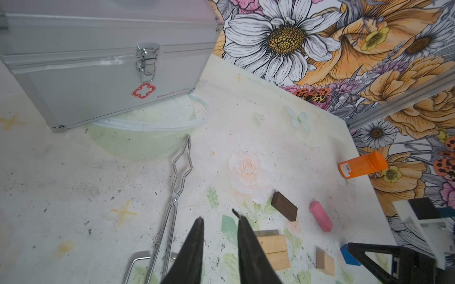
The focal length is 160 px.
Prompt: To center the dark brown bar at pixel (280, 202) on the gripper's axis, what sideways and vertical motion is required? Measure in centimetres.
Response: Aligning the claw with the dark brown bar at pixel (280, 202) in the gripper's own frame takes 12.9 centimetres right and 18.5 centimetres down.

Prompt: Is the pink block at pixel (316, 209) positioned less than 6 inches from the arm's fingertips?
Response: No

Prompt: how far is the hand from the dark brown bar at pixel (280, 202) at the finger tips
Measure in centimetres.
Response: About 29.2 centimetres from the dark brown bar at pixel (280, 202).

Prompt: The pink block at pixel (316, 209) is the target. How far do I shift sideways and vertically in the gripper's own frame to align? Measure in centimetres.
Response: To line the gripper up with the pink block at pixel (316, 209) in its own frame, it should move 23.3 centimetres right and 23.2 centimetres down.

